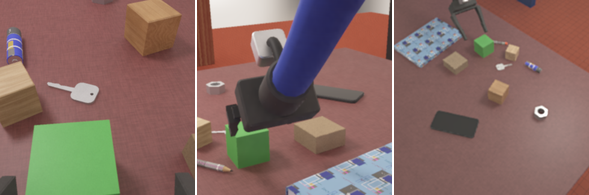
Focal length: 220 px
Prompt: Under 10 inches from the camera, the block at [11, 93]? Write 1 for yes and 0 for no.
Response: 1

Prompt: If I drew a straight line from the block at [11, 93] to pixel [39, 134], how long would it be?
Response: They're about 2.6 inches apart.

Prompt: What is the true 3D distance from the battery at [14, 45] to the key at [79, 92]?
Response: Estimated: 4.2 inches.

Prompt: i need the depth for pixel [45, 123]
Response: Its depth is about 9.0 inches.

